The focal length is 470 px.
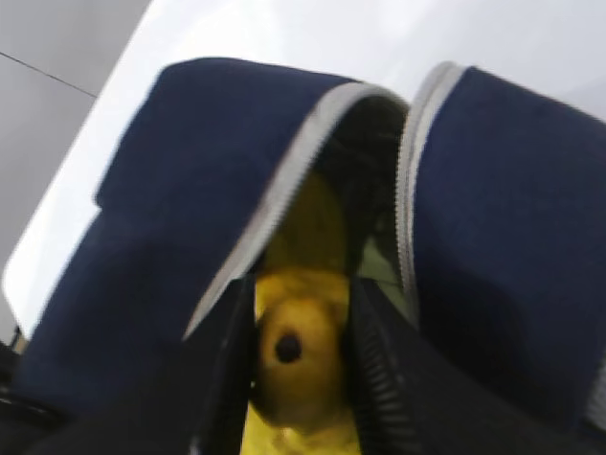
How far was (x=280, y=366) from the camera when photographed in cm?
9.9

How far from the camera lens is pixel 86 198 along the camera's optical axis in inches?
22.19

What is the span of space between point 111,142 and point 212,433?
0.552 meters

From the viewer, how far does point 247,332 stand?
3.93 inches

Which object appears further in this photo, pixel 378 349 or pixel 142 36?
pixel 142 36

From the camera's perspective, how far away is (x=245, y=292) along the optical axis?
0.107 meters

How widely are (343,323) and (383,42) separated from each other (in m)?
0.303

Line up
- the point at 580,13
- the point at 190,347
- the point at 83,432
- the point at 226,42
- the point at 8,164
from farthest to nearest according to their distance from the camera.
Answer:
the point at 8,164
the point at 226,42
the point at 580,13
the point at 190,347
the point at 83,432

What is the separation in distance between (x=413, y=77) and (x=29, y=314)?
0.530 metres

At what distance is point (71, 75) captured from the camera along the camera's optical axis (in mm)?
888

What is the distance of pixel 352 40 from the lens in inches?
14.86

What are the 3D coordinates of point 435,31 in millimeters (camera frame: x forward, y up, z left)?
(336, 142, -95)

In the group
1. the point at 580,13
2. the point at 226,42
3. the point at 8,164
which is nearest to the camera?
the point at 580,13

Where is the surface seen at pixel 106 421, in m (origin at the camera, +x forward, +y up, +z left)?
(0.064, -0.026, 0.026)

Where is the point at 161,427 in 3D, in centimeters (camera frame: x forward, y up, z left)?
(6.2, -2.6, 1.8)

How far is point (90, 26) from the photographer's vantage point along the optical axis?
87.5 cm

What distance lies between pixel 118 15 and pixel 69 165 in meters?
0.445

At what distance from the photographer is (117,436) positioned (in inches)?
2.38

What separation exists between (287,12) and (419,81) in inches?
6.45

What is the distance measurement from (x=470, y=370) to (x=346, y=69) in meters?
0.305

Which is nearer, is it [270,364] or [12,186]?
[270,364]

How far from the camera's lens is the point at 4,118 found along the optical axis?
845 millimetres

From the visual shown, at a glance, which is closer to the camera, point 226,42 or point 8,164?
point 226,42
